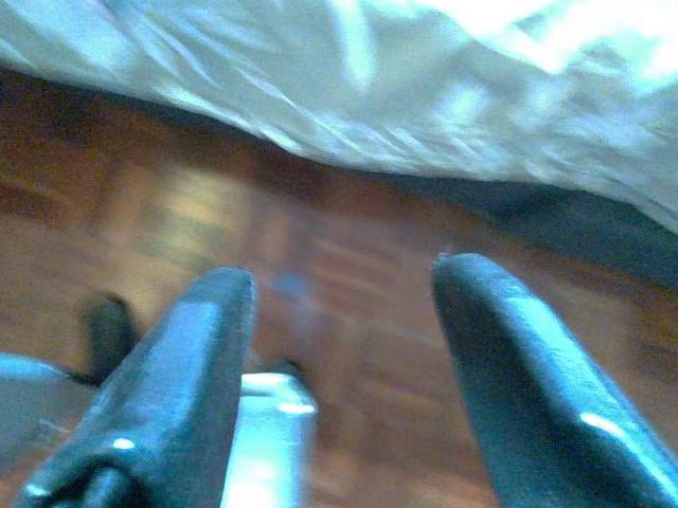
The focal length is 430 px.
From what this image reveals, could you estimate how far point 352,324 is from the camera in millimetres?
689

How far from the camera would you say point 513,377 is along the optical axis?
2.53 inches

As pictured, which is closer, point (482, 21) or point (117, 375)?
point (117, 375)

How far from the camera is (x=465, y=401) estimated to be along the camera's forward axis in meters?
0.083

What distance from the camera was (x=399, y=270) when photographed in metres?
0.696

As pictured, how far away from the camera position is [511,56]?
0.925 feet

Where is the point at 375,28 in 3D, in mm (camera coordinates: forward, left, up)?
(285, -26, 150)

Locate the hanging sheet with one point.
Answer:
(371,86)

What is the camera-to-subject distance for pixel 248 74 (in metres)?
0.367

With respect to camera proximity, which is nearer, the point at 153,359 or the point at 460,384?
the point at 153,359

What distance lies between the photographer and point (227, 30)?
1.075ft

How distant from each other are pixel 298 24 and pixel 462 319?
0.930 feet

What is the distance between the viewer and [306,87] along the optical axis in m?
0.358

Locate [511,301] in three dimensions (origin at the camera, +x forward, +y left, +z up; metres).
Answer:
(0.071, -0.029, -0.008)

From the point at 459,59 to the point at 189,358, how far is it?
11.50 inches

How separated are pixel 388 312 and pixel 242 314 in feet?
2.037

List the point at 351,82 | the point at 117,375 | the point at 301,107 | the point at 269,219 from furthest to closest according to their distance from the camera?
the point at 269,219
the point at 301,107
the point at 351,82
the point at 117,375

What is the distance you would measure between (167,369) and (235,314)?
0.021 m
